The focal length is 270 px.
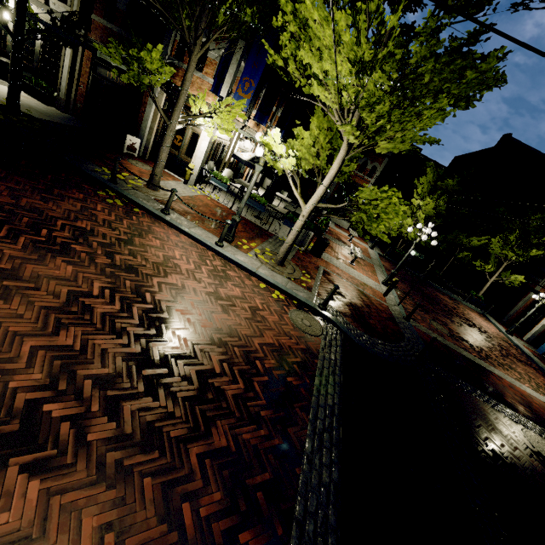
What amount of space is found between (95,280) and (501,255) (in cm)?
2580

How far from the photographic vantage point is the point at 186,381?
4.07 m

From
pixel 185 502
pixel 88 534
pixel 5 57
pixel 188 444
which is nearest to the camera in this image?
pixel 88 534

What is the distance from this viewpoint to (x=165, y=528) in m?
2.62

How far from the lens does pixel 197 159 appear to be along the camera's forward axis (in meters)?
12.3

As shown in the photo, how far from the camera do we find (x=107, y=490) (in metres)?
2.65

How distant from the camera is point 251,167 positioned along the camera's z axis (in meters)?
13.9

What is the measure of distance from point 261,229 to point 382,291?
6454 mm

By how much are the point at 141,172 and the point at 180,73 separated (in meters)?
4.60

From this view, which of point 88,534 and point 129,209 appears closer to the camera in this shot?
point 88,534

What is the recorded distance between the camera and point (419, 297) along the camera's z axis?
16219 millimetres

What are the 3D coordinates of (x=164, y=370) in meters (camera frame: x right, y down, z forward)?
(-1.61, 1.45, 4.06)

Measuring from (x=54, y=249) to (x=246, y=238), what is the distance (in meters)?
6.07

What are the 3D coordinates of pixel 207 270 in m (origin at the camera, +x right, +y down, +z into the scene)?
(-1.71, -0.06, 7.14)

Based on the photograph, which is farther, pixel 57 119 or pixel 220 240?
pixel 57 119

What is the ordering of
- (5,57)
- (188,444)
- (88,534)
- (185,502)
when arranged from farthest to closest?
(5,57)
(188,444)
(185,502)
(88,534)

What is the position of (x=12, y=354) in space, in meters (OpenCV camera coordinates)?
(-3.12, 0.99, 3.27)

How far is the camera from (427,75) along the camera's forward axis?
18.8 ft

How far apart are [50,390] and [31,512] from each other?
119 centimetres

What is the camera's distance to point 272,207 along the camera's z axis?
1213 centimetres

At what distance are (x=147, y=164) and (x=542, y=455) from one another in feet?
55.8

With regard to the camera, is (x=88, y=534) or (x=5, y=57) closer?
(x=88, y=534)

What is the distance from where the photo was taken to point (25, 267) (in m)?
4.44
